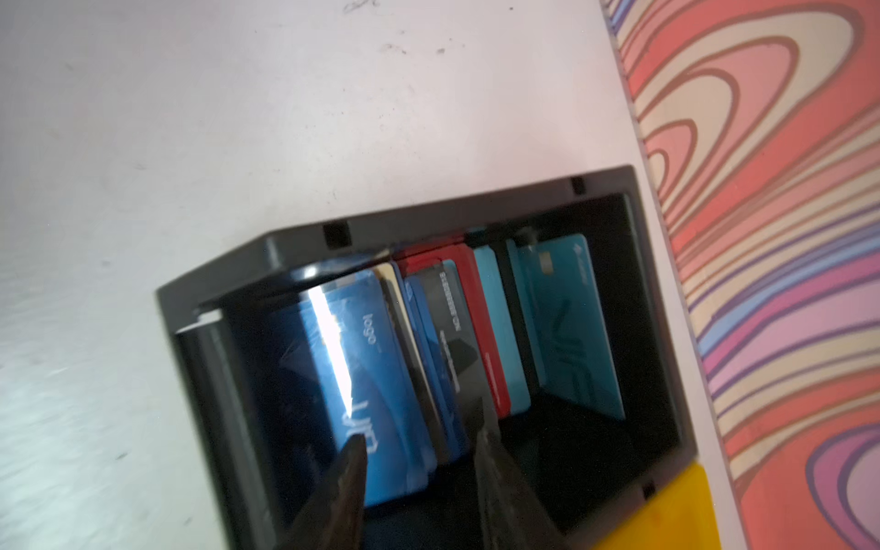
> How big is the sideways gap from the hand to the blue card at <557, 266>, and which way? A rough figure will do.
0.07 metres to the right
> Could you estimate how far the blue card at <557, 266> is from the camera? A rough figure will do.
0.16 metres
> To aim at the blue card at <557, 266>, must I shift up or down in what my camera sees?
up
